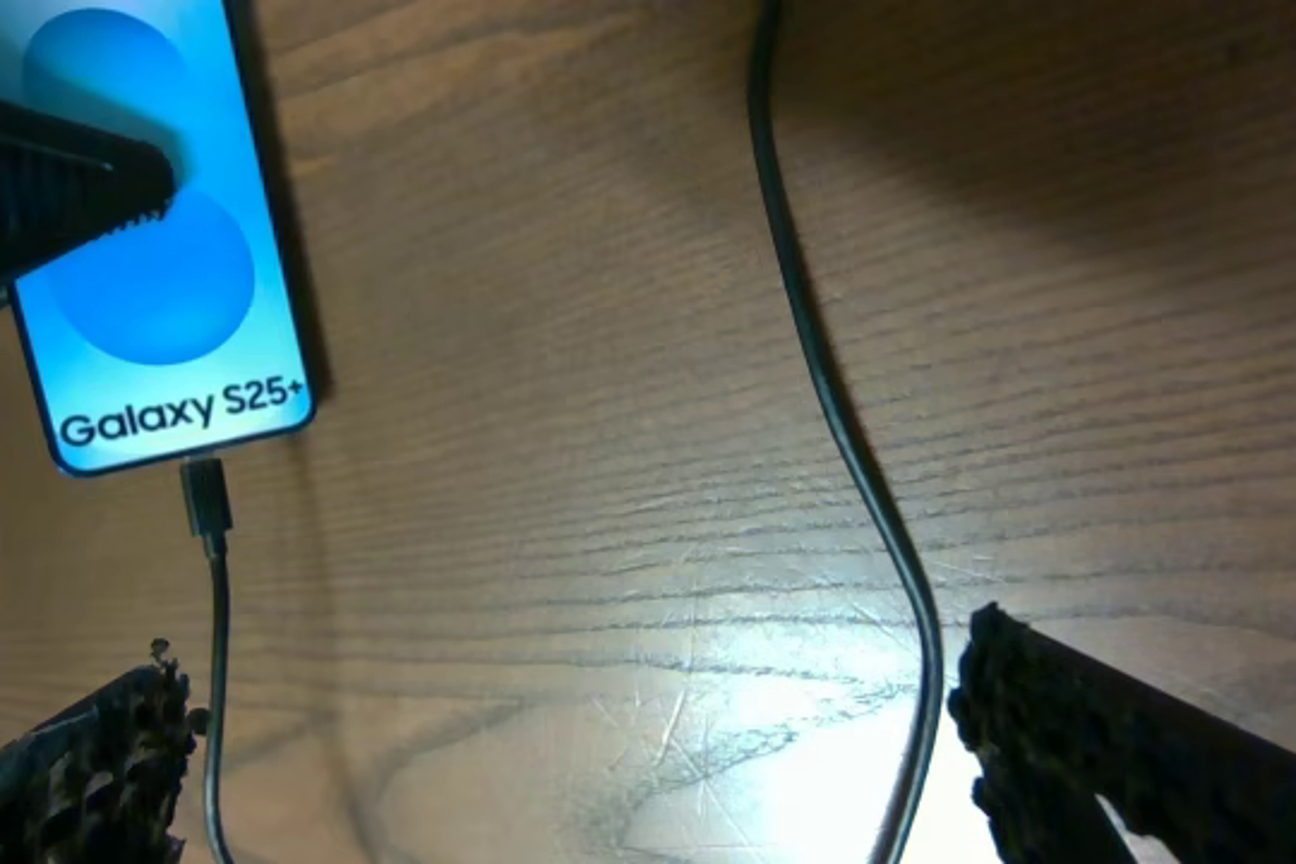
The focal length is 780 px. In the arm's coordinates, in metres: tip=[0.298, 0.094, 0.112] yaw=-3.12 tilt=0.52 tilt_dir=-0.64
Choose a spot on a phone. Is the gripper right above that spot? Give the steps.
Phone: pixel (154, 315)
Spot straight below the gripper: (735, 512)
Error right in the picture ≈ -0.164 m
Error up in the picture ≈ 0.052 m
Picture right, in the arm's axes = (cos(yaw), sin(yaw)) = (cos(-3.12), sin(-3.12)) = (-1.000, -0.022)
Picture up, in the arm's axes = (-sin(yaw), cos(yaw)) = (0.022, -1.000)
Move = error right × picture right + error up × picture up = -0.164 × (-1.000, -0.022) + 0.052 × (0.022, -1.000) = (0.165, -0.048) m
Target = tip + move = (0.298, 0.094) + (0.165, -0.048) = (0.463, 0.046) m
Length of the move = √(0.165² + (-0.048)²) = 0.172 m
Lined up (within 0.02 m)? 0.172 ≥ 0.02, so no
